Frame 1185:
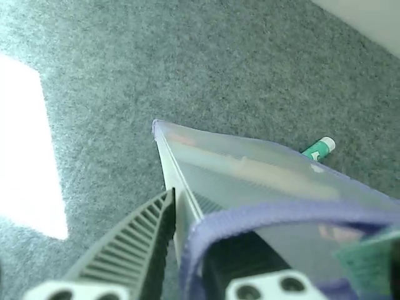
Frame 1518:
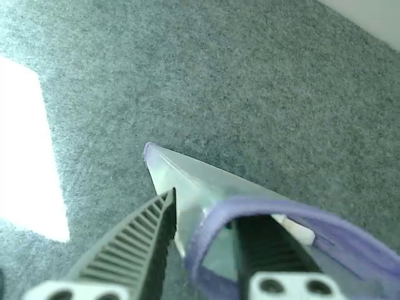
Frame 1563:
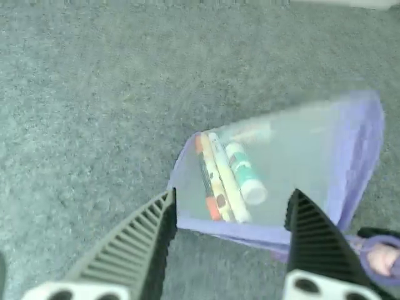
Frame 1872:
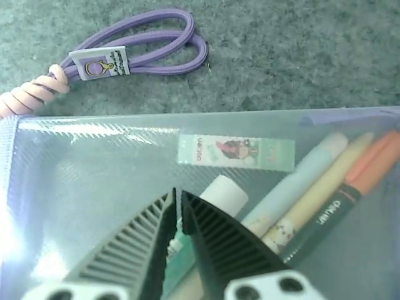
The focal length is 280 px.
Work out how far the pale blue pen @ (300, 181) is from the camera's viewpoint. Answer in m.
0.145

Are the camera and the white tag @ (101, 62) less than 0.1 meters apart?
No

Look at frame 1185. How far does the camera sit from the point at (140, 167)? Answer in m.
0.299

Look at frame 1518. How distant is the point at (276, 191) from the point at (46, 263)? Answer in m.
0.246

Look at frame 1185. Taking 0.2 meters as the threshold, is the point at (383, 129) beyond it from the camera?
Yes

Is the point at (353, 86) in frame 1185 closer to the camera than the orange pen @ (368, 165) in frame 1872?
No

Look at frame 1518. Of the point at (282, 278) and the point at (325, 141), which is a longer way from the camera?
point at (325, 141)

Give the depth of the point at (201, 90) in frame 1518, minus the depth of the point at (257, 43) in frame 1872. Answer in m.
0.157

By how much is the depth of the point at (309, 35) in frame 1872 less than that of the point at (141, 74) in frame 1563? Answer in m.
0.207

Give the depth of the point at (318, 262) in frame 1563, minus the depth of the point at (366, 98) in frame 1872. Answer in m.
-0.091

